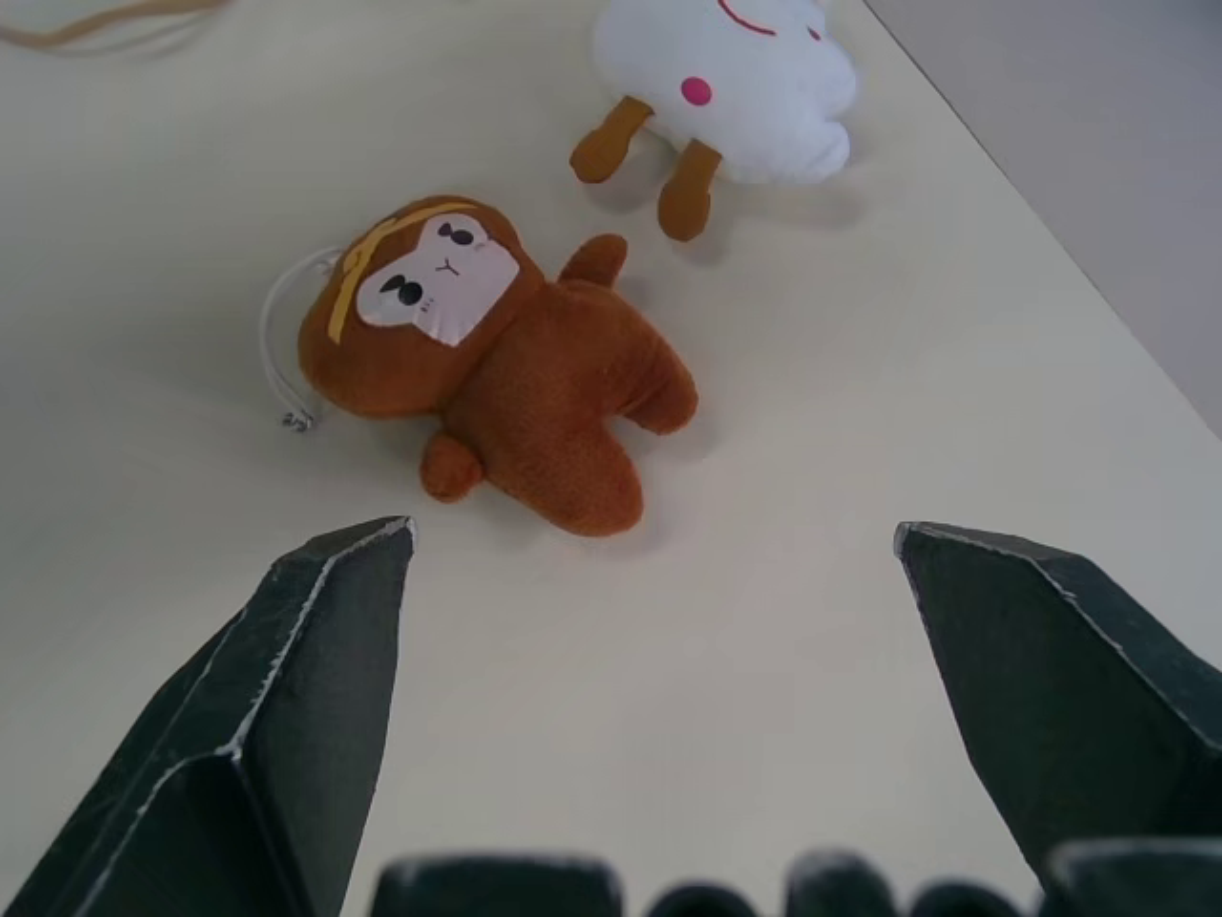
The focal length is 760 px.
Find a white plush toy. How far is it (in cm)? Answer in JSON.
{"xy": [745, 81], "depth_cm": 23.8}
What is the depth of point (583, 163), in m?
0.25
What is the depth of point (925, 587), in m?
0.10
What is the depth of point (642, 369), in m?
0.22
